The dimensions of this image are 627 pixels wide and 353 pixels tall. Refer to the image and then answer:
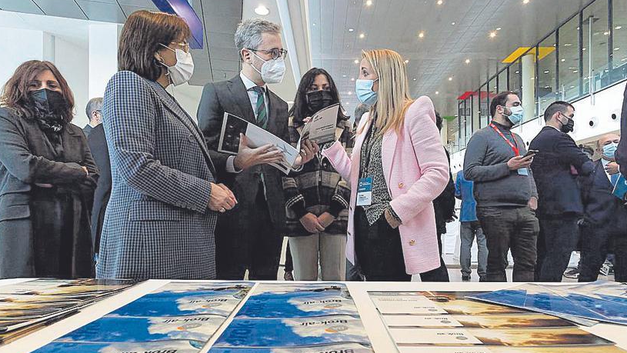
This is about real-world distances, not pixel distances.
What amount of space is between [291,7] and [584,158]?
4.36 meters

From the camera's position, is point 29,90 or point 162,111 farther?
point 29,90

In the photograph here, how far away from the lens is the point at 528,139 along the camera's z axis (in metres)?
11.8

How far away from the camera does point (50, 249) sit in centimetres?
185

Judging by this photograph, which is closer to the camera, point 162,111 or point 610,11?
point 162,111

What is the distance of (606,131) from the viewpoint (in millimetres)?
8394

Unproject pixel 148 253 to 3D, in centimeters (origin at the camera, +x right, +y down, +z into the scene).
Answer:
(-43, 20, 116)

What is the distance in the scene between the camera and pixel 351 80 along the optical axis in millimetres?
13272

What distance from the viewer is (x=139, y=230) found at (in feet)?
3.80

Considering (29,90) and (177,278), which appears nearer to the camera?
(177,278)

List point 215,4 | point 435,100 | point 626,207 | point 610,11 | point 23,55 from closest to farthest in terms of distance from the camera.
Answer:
1. point 626,207
2. point 215,4
3. point 23,55
4. point 610,11
5. point 435,100

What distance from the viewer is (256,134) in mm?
1462

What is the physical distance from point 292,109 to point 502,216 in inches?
56.0

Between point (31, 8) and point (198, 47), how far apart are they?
3021 mm

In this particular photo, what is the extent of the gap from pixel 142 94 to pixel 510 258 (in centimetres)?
618

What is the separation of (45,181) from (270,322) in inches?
63.4

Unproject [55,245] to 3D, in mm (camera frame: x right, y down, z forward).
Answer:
(-1084, 291, 1864)

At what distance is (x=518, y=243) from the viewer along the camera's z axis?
2605mm

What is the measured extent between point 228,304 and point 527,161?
2322 millimetres

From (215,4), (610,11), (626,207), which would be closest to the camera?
(626,207)

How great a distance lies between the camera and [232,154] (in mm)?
1503

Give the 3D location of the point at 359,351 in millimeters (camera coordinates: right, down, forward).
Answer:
(53, 201, 505)

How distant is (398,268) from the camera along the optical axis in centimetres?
153
